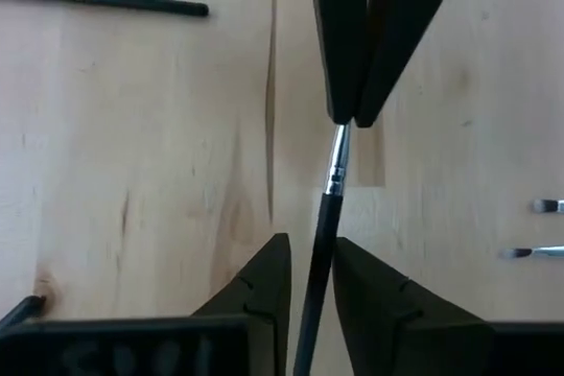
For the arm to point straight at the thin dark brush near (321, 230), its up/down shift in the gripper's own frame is 1cm up.
